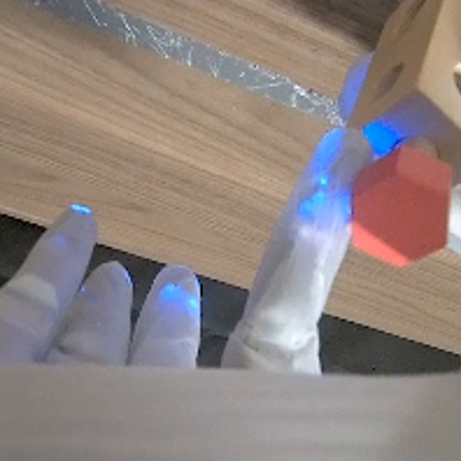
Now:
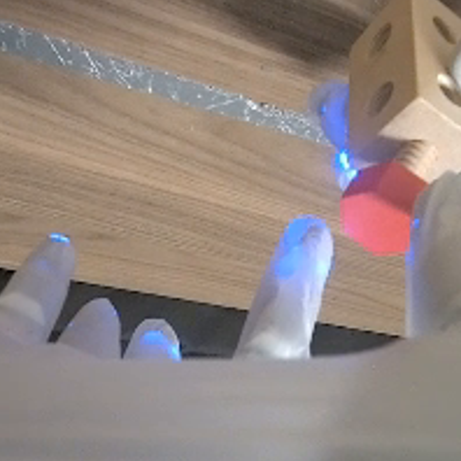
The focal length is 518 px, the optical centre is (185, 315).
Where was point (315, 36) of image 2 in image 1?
[374, 20]
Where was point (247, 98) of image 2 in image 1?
[295, 83]
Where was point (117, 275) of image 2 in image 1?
[145, 245]
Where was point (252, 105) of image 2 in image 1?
[300, 91]
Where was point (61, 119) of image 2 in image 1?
[96, 84]
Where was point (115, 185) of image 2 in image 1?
[150, 157]
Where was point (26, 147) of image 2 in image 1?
[60, 108]
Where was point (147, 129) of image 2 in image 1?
[185, 103]
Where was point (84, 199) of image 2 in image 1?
[119, 167]
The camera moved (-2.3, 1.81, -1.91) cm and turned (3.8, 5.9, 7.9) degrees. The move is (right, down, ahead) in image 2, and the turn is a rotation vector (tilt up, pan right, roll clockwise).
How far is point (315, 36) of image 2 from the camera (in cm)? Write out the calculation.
Match in image 1: (374, 20)
Lens distortion: small, but non-square pixels can throw off triangulation
Depth ≈ 28.3 cm
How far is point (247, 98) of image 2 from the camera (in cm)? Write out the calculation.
Match in image 1: (295, 83)
Lens distortion: small, but non-square pixels can throw off triangulation
Depth ≈ 32.3 cm
